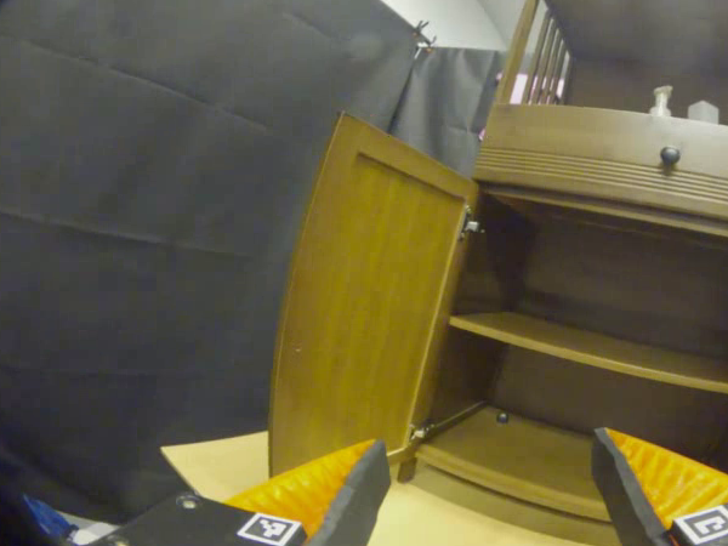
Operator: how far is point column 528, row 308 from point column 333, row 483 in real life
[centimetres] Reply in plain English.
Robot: Straight line: 83.0 cm.
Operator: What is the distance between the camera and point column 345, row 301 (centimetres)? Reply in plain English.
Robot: Around 46.1 cm.
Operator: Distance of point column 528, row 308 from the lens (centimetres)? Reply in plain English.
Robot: About 84.7 cm.
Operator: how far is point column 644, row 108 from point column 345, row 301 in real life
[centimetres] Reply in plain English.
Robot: My estimate is 85.7 cm.
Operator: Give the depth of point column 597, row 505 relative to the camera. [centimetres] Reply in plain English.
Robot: The depth is 45.3 cm.
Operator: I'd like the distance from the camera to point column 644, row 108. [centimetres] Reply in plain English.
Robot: 66.5 cm.
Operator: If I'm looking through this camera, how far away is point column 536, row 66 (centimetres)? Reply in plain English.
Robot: Approximately 62.8 cm.
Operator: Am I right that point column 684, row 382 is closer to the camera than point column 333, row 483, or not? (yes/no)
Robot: no
